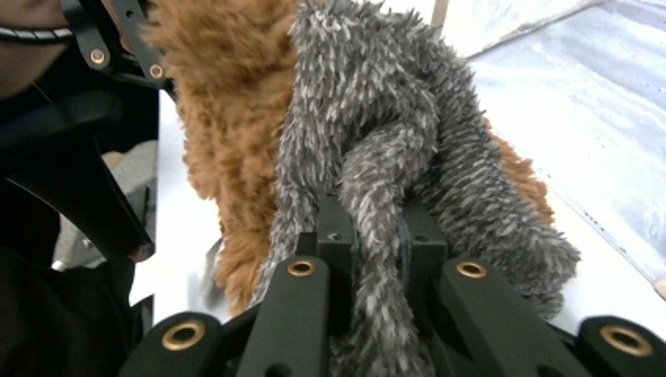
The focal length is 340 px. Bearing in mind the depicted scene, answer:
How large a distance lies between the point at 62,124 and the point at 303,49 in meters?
0.425

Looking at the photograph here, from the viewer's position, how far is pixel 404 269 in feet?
0.257

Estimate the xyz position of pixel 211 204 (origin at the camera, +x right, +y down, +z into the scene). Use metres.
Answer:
(-0.102, 0.014, 0.286)

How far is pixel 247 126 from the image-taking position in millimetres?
121

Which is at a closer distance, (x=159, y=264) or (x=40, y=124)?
(x=159, y=264)

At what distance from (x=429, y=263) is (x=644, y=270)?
6.47 inches

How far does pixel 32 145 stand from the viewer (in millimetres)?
378

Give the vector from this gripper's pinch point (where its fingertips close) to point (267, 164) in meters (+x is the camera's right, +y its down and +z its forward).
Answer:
(-0.031, -0.015, 0.006)

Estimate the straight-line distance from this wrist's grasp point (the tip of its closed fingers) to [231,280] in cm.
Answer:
6.9

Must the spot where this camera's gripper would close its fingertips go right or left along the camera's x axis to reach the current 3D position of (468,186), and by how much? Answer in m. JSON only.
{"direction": "right", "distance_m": 0.027}

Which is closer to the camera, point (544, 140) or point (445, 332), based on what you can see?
point (445, 332)

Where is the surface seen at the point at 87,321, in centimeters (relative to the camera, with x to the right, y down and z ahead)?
(-22.0, 11.9, 30.3)

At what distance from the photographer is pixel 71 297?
0.326 meters

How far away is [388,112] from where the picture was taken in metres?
0.090

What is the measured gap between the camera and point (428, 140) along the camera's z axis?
0.090m

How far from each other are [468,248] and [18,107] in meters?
0.548

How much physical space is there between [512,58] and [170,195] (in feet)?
1.097

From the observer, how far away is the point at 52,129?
38.3 cm

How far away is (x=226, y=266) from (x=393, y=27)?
114 mm

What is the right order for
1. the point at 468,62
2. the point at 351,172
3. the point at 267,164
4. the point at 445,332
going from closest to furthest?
the point at 445,332, the point at 351,172, the point at 267,164, the point at 468,62

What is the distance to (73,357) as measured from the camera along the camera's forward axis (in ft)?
0.898

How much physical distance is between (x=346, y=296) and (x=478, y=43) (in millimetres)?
344

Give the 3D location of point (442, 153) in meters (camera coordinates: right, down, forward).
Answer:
(0.031, -0.010, 0.095)

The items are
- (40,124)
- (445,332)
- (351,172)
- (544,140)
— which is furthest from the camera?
(40,124)

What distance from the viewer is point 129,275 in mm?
388

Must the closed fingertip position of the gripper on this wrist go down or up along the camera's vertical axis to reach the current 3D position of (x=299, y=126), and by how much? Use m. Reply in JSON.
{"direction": "up", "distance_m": 0.023}

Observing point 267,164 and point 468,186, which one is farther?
point 267,164
